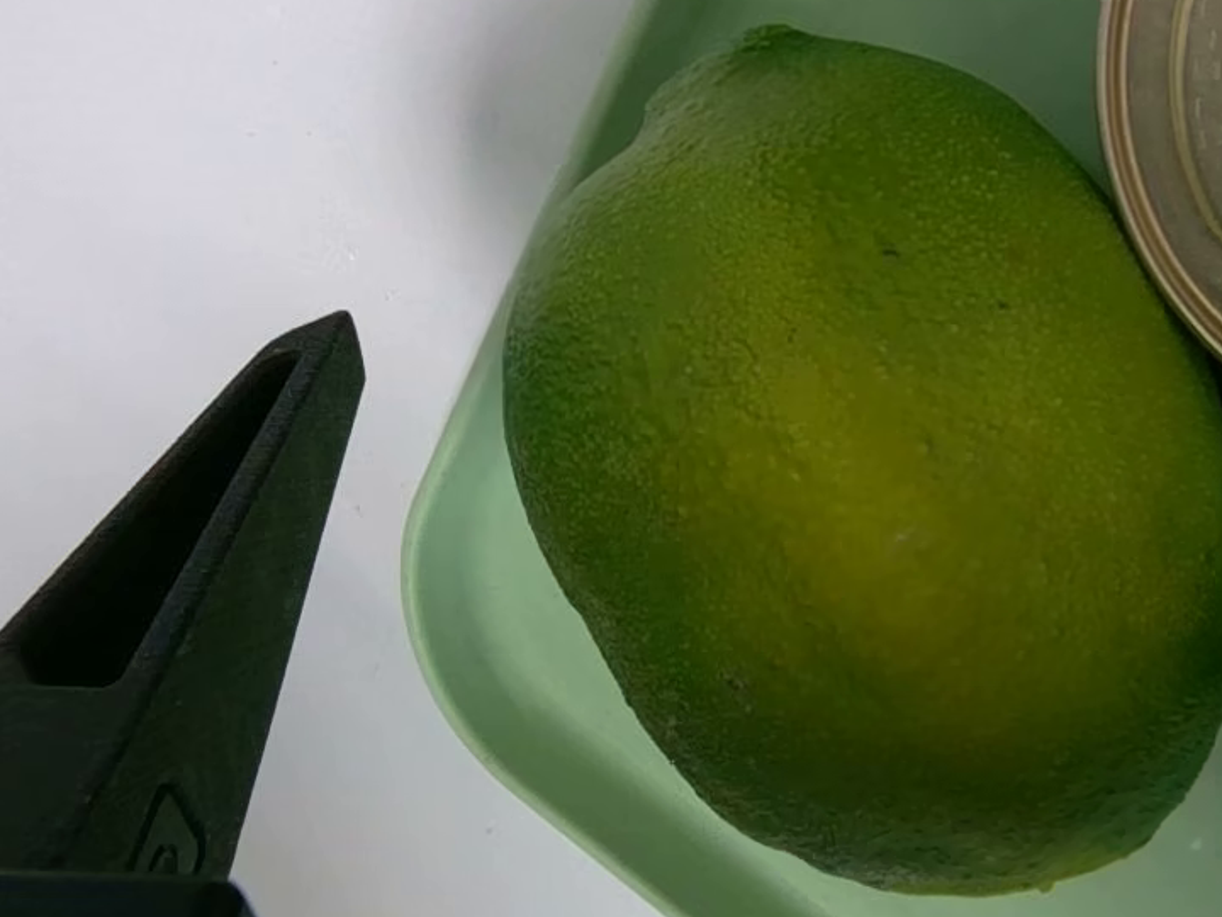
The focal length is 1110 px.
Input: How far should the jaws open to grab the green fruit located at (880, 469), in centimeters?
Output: Around 5.1 centimeters.
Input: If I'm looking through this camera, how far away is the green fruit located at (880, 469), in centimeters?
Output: Around 7.5 centimeters.
